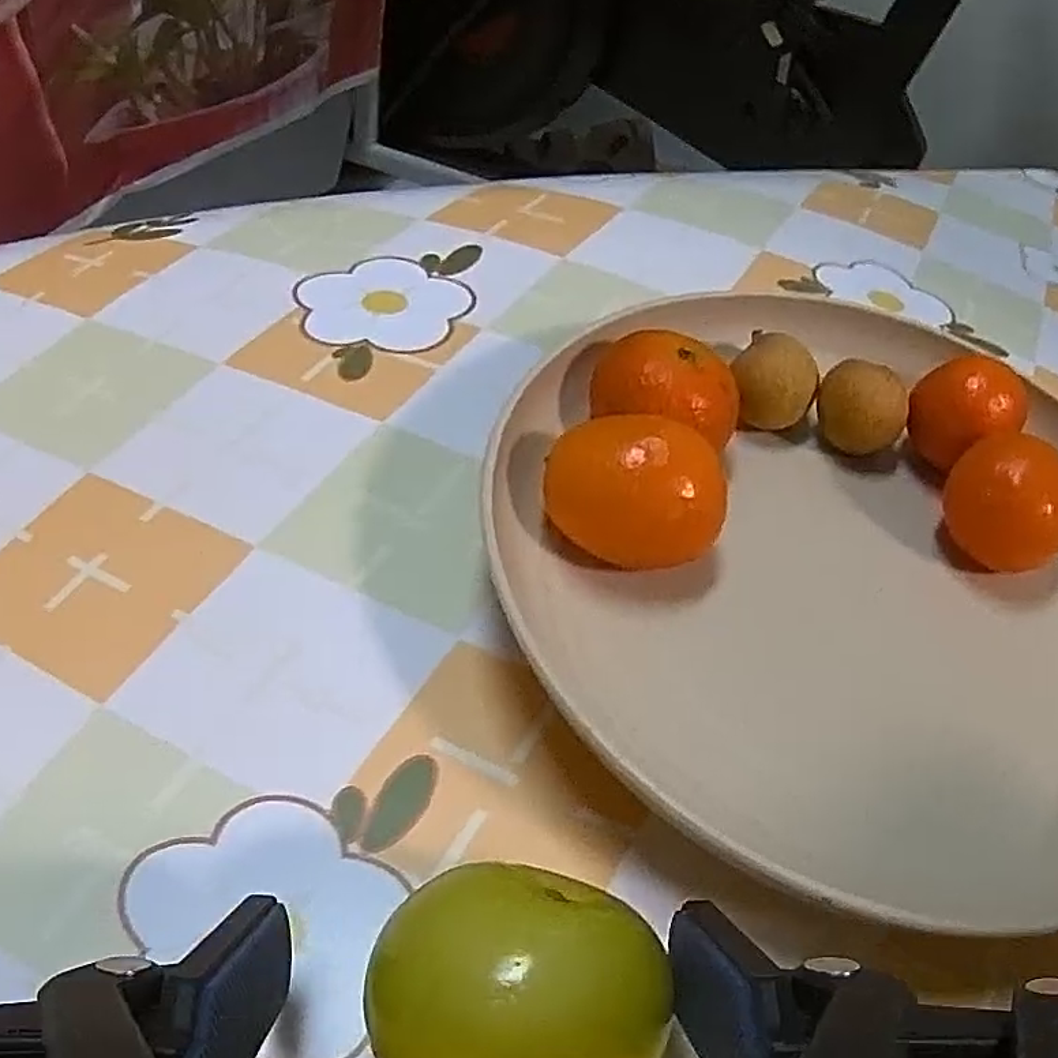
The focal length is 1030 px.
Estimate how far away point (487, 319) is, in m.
0.301
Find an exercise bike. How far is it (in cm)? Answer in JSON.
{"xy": [513, 2], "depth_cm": 102.5}
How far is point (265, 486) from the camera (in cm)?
25.0
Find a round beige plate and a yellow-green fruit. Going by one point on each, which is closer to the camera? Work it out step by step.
Round beige plate: pixel (915, 739), depth ≈ 21.4 cm
Yellow-green fruit: pixel (513, 986), depth ≈ 12.9 cm
Comparison: 12.9 < 21.4
Answer: yellow-green fruit
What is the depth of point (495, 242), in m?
0.331
